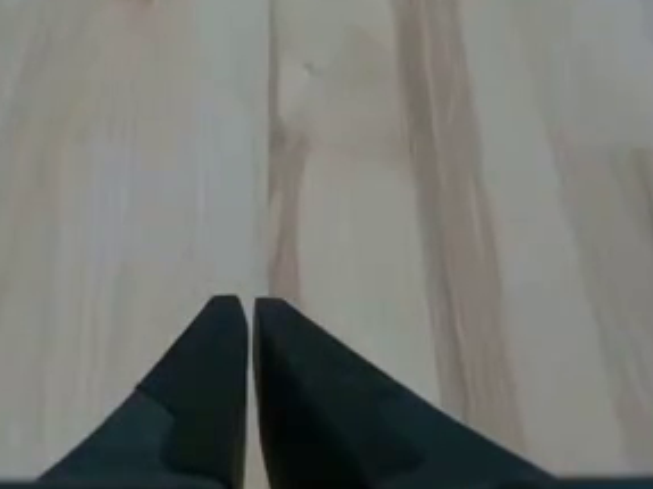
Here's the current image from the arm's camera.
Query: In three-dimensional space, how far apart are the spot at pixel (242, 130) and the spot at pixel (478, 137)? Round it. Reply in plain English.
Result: 3 inches
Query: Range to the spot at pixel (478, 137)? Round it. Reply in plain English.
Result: 10 inches.
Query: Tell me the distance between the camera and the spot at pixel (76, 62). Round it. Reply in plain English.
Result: Its depth is about 10 inches.
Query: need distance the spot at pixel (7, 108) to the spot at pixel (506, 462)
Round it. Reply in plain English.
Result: It comes to 9 inches.
